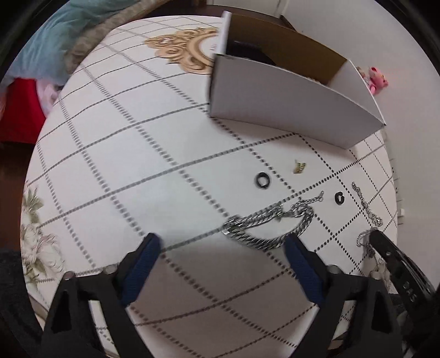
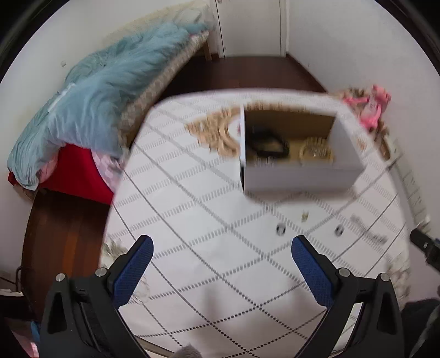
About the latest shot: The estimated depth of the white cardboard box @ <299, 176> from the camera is 20.6 cm.
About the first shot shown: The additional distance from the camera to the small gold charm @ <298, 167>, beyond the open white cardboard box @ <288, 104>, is 2.1 cm.
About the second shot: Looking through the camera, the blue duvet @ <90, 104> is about 30.5 cm away.
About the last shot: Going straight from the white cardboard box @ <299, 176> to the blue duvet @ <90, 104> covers 49.7 cm.
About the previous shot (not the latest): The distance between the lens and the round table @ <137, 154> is 13.3 cm.
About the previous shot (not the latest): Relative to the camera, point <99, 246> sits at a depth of 10.9 cm.
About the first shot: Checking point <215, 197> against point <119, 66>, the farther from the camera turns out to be point <119, 66>.
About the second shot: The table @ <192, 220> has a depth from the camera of 24.4 cm.
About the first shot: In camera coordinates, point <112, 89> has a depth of 14.7 cm.
